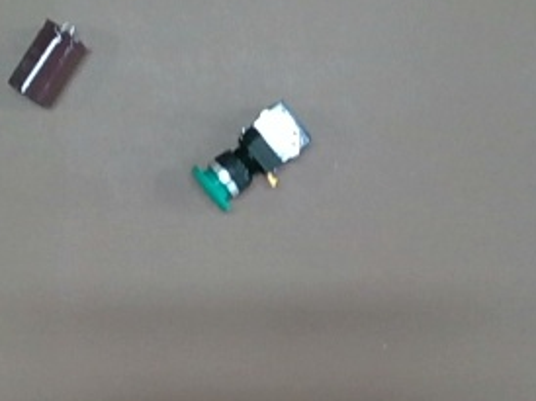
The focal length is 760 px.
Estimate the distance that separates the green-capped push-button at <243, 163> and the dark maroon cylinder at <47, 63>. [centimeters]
14.7 cm
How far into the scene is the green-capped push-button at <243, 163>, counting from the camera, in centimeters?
51.6 cm
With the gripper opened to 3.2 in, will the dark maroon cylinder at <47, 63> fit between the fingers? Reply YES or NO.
YES
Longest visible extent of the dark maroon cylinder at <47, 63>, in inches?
2.3 in
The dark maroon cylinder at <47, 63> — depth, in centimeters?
50.4 cm
